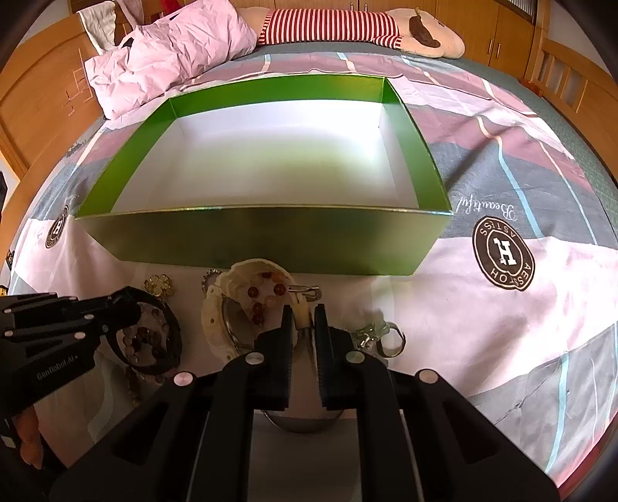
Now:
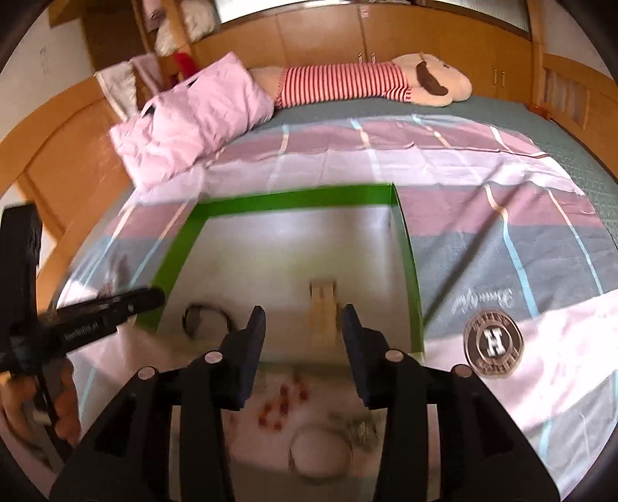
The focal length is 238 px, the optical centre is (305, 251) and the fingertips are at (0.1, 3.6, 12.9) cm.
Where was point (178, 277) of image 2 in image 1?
[133, 173]
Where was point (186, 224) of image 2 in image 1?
[148, 119]
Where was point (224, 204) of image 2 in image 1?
[197, 99]
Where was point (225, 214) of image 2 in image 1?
[197, 114]
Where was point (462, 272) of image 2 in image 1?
[461, 176]
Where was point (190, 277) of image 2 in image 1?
[149, 182]
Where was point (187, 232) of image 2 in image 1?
[149, 128]
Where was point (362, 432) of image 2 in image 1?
[364, 340]
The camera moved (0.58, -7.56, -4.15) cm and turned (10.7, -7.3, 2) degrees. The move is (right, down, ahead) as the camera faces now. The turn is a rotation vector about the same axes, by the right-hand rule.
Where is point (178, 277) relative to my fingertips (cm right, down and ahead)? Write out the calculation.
Match in image 1: (133, 173)
Lens distortion: too large to triangulate
Depth by eye ≈ 28.1 cm
Right of the camera ≈ -16.7 cm
Down from the camera ≈ 3.3 cm
From the fingertips = (right, down, depth) - fingertips = (-16.7, 3.3, 28.1) - (0.1, 3.6, 12.9) = (-16.8, -0.3, 15.2) cm
Between the fingers? no
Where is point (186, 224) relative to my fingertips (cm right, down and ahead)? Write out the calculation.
Match in image 1: (148, 119)
Lens distortion: too large to triangulate
Depth by eye ≈ 29.8 cm
Right of the camera ≈ -16.4 cm
Down from the camera ≈ -3.8 cm
From the fingertips = (right, down, depth) - fingertips = (-16.4, -3.8, 29.8) - (0.1, 3.6, 12.9) = (-16.5, -7.4, 16.9) cm
Between the fingers? no
